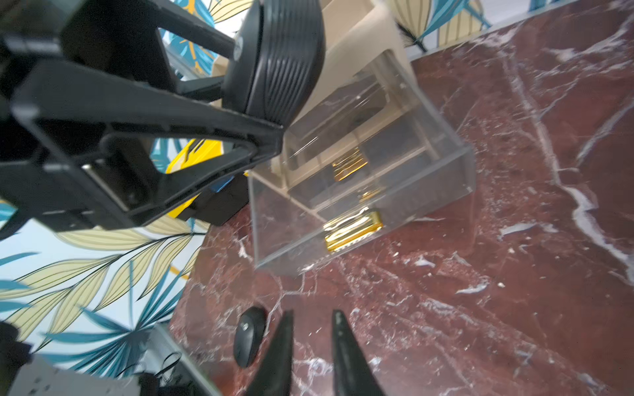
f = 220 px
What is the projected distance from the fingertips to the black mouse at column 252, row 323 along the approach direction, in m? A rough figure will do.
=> Estimated 0.21 m.
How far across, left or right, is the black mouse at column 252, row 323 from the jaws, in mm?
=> I'd say 115 mm to the left.
